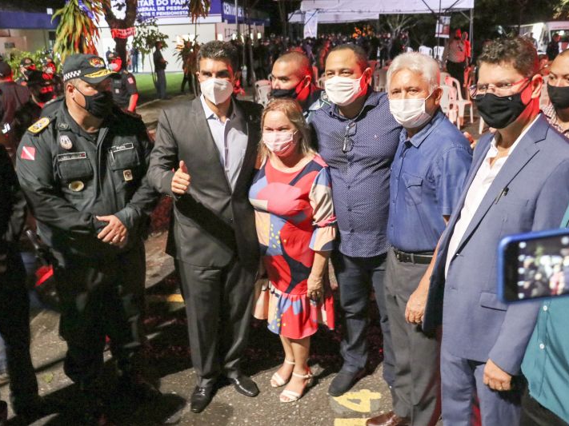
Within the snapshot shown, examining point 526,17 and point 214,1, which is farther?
point 526,17

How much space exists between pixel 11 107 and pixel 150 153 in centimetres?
441

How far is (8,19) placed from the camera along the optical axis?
21269mm

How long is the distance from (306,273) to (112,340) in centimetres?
134

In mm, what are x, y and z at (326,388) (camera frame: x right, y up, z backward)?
(277, -1175, -3452)

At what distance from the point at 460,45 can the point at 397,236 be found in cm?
1137

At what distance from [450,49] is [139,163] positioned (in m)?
11.5

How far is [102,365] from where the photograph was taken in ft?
11.0

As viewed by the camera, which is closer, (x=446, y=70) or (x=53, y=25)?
(x=446, y=70)

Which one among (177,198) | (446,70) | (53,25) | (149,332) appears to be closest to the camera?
(177,198)

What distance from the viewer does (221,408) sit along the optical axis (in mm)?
3282

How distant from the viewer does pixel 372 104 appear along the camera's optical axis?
2.98m

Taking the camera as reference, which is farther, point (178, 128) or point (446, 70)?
point (446, 70)

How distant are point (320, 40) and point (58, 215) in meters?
25.2

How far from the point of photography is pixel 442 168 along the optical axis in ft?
7.89

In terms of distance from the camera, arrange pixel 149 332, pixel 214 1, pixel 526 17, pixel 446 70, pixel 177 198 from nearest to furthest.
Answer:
pixel 177 198 → pixel 149 332 → pixel 446 70 → pixel 214 1 → pixel 526 17

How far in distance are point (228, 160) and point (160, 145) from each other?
41cm

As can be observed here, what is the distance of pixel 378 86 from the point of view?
12786mm

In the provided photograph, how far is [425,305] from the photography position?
242cm

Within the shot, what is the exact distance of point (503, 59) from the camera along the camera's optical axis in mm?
2064

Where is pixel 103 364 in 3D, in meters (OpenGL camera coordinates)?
(-1.25, -1.05, -3.55)

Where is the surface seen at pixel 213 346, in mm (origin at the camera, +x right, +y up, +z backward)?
(-456, -855, -3296)

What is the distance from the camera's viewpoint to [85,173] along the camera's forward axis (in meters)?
2.95
